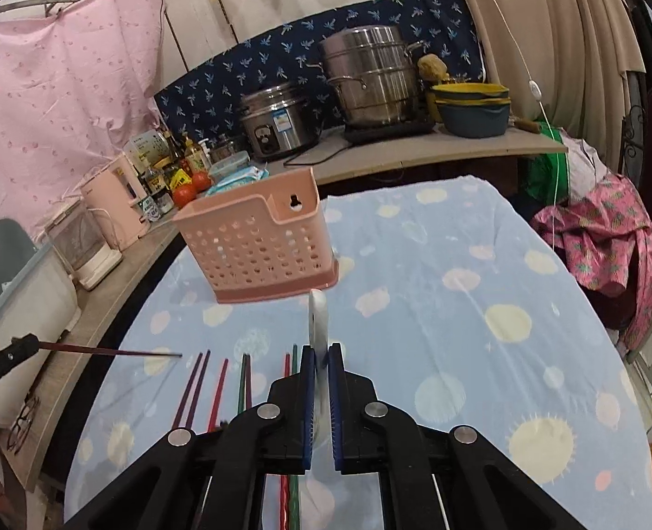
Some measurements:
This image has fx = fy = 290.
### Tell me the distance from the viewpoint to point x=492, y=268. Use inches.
12.4in

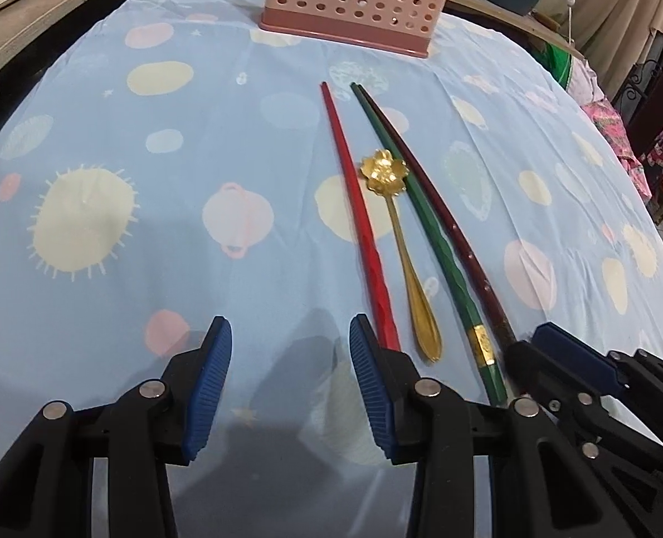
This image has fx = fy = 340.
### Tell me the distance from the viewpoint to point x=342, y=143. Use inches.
7.8in

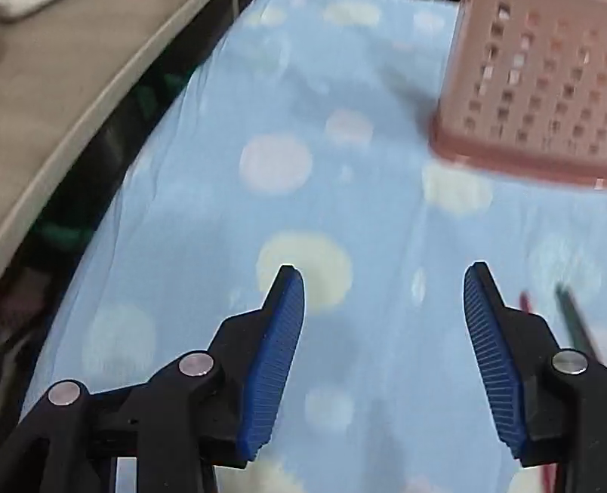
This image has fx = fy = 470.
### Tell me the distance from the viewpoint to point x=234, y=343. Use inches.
3.7in

